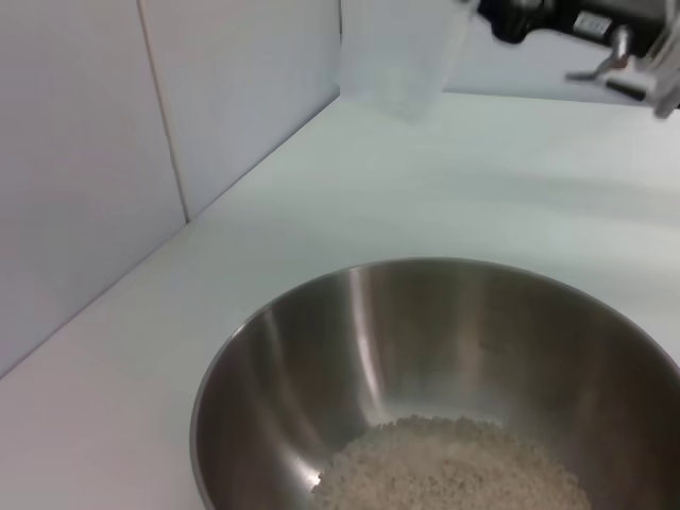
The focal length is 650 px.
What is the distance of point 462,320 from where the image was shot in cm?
39.0

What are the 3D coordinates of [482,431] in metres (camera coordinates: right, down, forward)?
(0.087, 0.101, 0.376)

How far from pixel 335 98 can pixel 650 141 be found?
389 mm

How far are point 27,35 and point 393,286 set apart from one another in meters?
0.279

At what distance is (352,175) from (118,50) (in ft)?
0.875

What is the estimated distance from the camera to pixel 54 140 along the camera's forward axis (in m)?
0.451

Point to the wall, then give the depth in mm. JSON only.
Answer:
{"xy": [224, 96], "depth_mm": 627}

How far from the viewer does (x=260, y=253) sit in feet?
1.840

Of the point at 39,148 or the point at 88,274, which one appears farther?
the point at 88,274

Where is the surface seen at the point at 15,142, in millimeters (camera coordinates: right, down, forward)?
(-205, -74, 422)

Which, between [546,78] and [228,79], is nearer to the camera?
[228,79]

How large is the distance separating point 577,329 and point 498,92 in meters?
0.536

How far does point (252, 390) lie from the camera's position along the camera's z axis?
341 mm

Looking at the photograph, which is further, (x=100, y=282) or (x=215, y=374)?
(x=100, y=282)

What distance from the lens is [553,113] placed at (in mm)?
762

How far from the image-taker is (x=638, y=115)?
2.417ft

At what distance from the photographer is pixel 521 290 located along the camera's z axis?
1.230 feet

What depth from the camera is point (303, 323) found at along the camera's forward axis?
0.367 m
